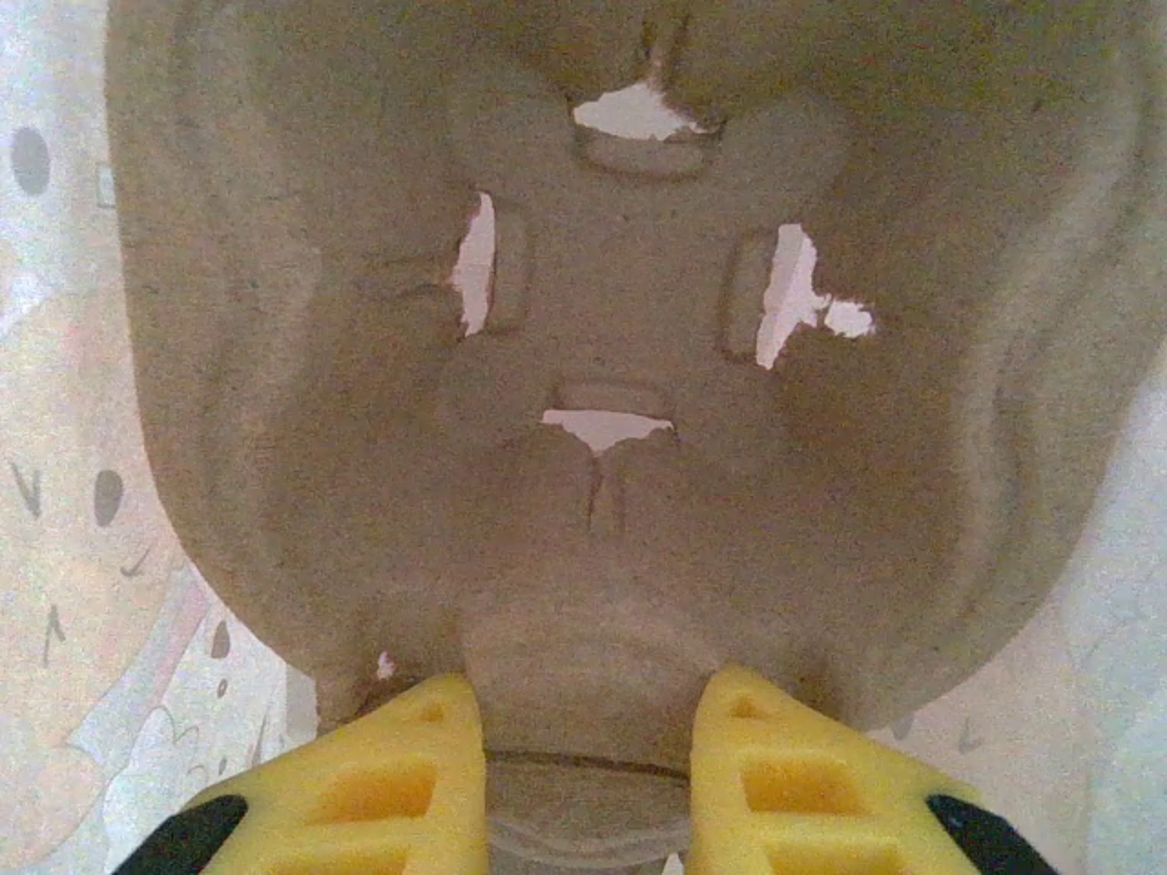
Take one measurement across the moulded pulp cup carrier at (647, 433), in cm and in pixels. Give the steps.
Real size ≈ 10.3 cm
Edges: (144, 433), (1116, 433)
Apparent size = 1116 - 144 = 972 px
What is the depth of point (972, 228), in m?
0.078
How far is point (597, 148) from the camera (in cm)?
10.1
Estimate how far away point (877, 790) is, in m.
0.063
